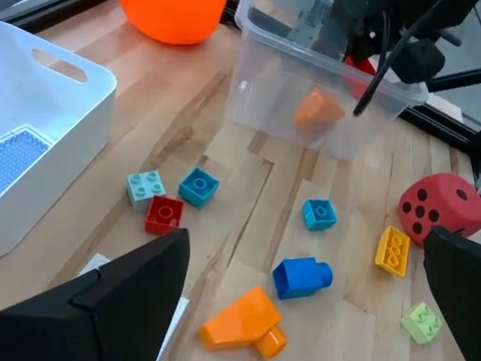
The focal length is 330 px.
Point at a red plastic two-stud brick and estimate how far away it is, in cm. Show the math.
Location: (164, 216)
Edges: (148, 212), (180, 220)
Size in pixels = √((180 - 148)² + (220 - 212)²) = 33 px
Actual size ≈ 3.2 cm
Depth = focal length × actual size / size in pixels = 330 × 3.2 / 33 = 32.0 cm
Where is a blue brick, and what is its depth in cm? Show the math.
Location: (303, 275)
Edges: (274, 280), (332, 272)
Size in pixels = √((332 - 274)² + (280 - 272)²) = 59 px
Actual size ≈ 6.2 cm
Depth = focal length × actual size / size in pixels = 330 × 6.2 / 59 = 34.7 cm
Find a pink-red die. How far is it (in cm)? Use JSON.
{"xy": [443, 202], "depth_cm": 41.1}
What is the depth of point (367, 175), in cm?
50.5
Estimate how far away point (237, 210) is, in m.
0.38
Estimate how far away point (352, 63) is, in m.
0.45
